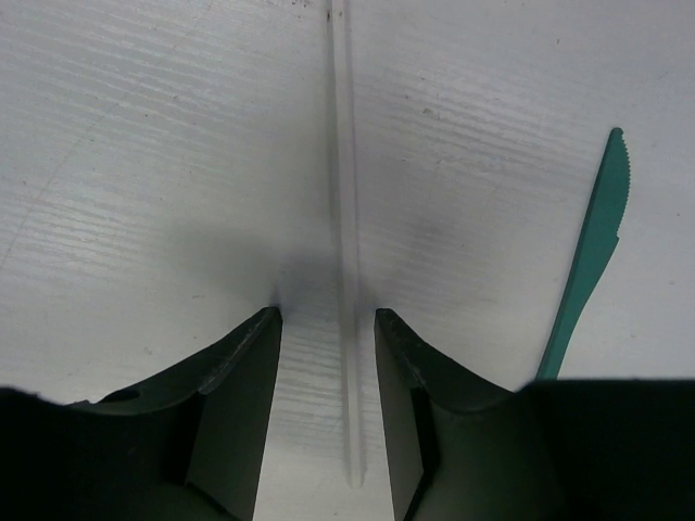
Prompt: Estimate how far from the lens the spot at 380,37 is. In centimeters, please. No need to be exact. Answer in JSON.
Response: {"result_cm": 11}

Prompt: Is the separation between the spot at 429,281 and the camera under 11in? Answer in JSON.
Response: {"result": true}

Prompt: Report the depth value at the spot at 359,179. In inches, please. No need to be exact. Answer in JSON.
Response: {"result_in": 5}

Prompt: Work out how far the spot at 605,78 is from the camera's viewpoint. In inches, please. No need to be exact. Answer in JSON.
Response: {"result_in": 5}

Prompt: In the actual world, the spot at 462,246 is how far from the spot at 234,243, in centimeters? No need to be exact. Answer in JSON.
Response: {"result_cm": 8}

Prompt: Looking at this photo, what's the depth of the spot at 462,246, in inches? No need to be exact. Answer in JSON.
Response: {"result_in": 6}

